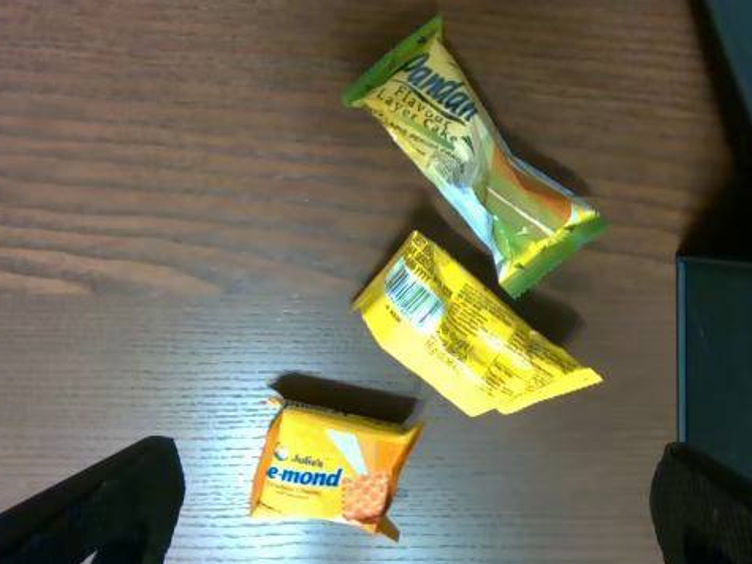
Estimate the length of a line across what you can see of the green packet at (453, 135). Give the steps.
Actual size ~ 11.6 cm
Opposite edges: (388, 54), (557, 264)
Size in pixels = sqrt((557 - 388)**2 + (264 - 54)**2) = 270 px
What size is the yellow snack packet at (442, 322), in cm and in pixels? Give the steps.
Actual size ~ 9.4 cm
Opposite edges: (380, 273), (539, 400)
Size in pixels = sqrt((539 - 380)**2 + (400 - 273)**2) = 203 px
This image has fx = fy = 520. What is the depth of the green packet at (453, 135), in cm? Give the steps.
Depth = focal length * actual size / size in pixels = 520 * 11.6 / 270 = 22.3 cm
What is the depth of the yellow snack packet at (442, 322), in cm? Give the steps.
Depth = focal length * actual size / size in pixels = 520 * 9.4 / 203 = 24.1 cm
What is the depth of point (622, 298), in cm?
26.4
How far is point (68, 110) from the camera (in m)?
0.225
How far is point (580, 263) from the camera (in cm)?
25.9
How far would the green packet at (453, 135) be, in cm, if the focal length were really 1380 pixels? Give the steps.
Depth = focal length * actual size / size in pixels = 1380 * 11.6 / 270 = 59.3 cm
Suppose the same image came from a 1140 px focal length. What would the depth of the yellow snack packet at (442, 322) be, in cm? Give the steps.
Depth = focal length * actual size / size in pixels = 1140 * 9.4 / 203 = 52.8 cm
